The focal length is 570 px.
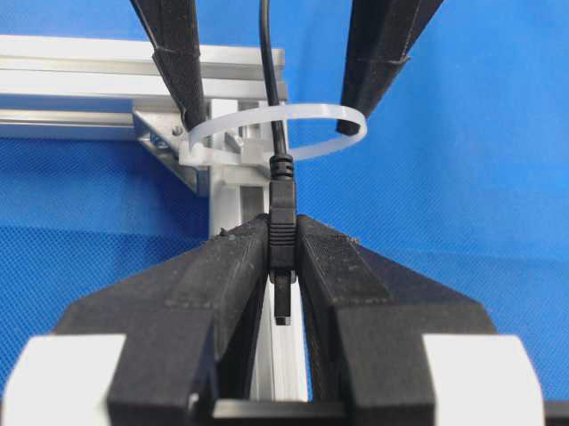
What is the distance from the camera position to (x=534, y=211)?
25.2 centimetres

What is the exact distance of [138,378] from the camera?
0.208ft

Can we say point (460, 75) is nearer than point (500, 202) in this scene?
No

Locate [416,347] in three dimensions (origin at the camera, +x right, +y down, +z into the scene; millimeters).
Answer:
(16, 16, 68)

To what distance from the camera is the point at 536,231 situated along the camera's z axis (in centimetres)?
24.7

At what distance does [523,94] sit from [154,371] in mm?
273

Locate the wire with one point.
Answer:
[282,232]

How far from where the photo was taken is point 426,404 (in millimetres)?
61

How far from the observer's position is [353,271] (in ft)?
0.316

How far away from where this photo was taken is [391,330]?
71 mm

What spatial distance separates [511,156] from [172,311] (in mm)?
230

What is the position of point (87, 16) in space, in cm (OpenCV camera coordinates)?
(-9.4, -9.4, 26.6)

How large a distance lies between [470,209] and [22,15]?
0.731 feet

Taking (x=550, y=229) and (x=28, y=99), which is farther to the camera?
(x=550, y=229)

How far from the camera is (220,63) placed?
0.229 meters

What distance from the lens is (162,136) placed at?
214 mm

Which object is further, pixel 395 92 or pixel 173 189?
pixel 395 92

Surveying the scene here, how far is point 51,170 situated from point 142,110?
0.145 ft
